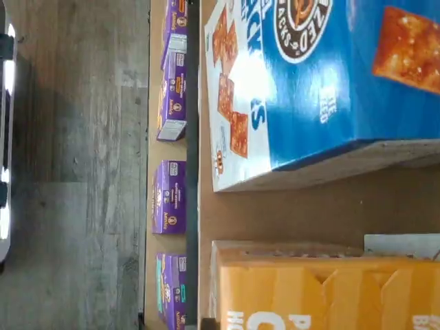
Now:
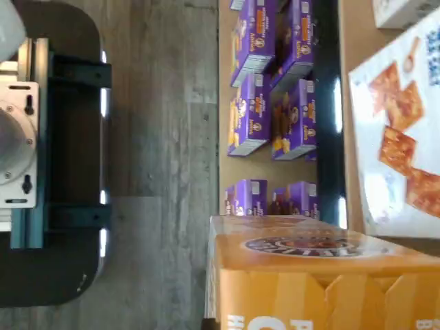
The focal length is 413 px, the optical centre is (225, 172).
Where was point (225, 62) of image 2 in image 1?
[156, 44]
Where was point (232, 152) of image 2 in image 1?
[159, 135]
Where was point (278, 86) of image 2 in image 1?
hidden
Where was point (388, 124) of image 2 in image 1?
[221, 71]
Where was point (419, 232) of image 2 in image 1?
[238, 178]
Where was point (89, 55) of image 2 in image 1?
out of view
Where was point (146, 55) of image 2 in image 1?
[74, 35]
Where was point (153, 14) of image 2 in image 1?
out of view
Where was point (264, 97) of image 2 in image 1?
[185, 77]
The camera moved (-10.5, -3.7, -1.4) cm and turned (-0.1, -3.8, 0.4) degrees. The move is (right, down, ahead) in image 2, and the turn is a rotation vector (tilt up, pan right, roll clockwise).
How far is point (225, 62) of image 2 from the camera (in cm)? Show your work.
Match in image 1: (156, 44)
Lens distortion: small
With the camera's turn undone = (156, 44) rotated by (0.1, 3.8, -0.4) degrees = (183, 45)
Disparity in x = 183 - 225 = -42 px
Pixels from centre = 183 - 225 = -42 px
Depth = (focal length * move right - pixels from centre * move ahead) / disparity = (413 * (-10.5) - (-42) * (-1.4)) / (-42) = (-4336.5 - 58.8) / (-42) = -4395.3 / (-42) = 104.7 cm
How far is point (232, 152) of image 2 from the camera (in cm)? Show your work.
Match in image 1: (159, 135)
Lens distortion: small
With the camera's turn undone = (159, 135) rotated by (0.1, 3.8, -0.4) degrees = (187, 135)
Disparity in x = 187 - 232 = -45 px
Pixels from centre = 187 - 225 = -38 px
Depth = (focal length * move right - pixels from centre * move ahead) / disparity = (413 * (-10.5) - (-38) * (-1.4)) / (-45) = (-4336.5 - 53.2) / (-45) = -4389.7 / (-45) = 97.5 cm
